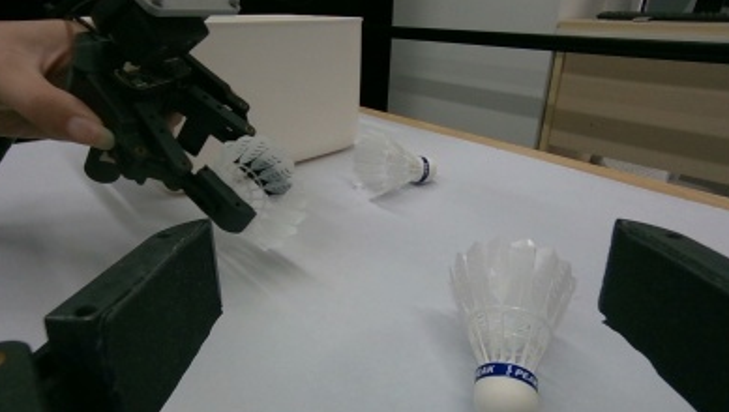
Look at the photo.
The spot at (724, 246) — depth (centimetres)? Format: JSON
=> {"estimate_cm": 29.4}
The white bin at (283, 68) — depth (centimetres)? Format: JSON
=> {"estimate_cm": 39.2}
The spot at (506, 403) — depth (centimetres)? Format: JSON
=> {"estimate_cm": 15.3}
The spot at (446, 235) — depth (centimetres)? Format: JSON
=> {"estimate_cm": 31.3}
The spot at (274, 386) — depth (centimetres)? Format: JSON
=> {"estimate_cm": 18.7}
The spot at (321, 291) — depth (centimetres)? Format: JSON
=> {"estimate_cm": 25.2}
